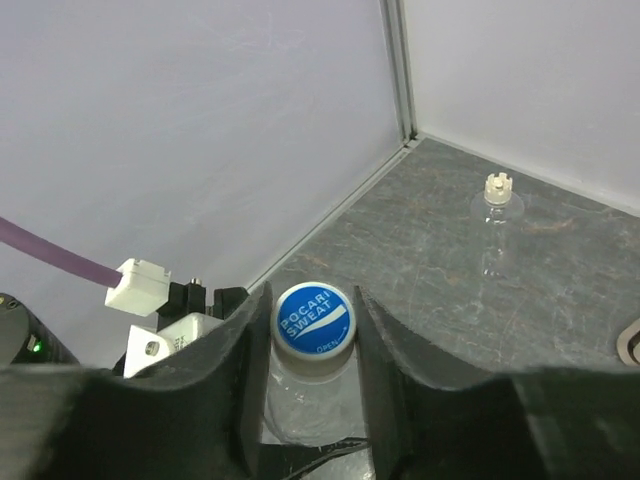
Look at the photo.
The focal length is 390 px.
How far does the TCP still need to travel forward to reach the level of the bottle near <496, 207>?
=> Approximately 28.7 centimeters.
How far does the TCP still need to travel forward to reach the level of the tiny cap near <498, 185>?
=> Approximately 29.1 centimeters.
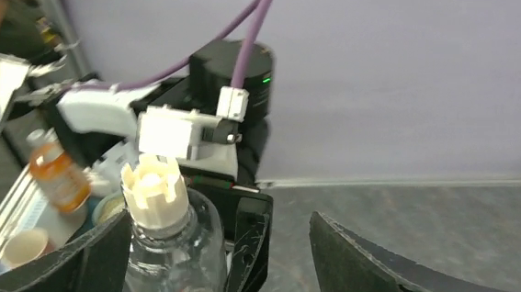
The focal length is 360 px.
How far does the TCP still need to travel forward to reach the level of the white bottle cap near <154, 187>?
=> Approximately 2.5 centimeters.
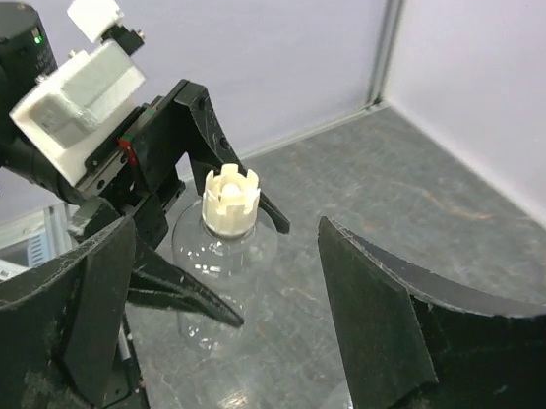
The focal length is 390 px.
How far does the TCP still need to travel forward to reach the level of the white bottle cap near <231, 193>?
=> Approximately 4.6 centimeters.
